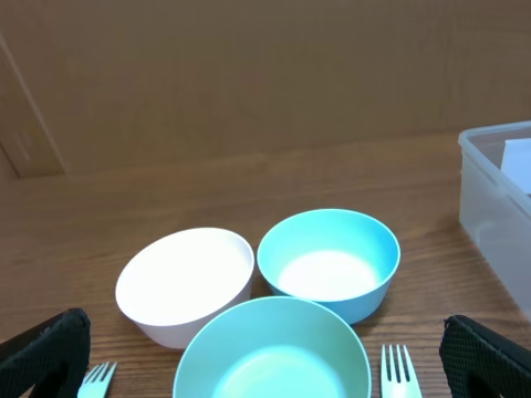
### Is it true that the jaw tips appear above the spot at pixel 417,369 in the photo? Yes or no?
yes

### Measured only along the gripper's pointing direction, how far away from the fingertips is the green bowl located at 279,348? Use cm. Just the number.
12.5

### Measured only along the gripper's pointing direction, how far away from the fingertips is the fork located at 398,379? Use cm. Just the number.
9.5

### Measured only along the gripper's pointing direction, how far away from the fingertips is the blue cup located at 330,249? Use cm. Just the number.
24.0

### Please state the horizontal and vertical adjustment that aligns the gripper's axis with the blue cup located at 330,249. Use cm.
right: 6.3 and down: 13.6

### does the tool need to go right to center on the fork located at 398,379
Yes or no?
yes

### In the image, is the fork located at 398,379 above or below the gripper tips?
below

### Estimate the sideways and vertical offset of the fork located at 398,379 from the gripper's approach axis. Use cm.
right: 9.0 and down: 14.6

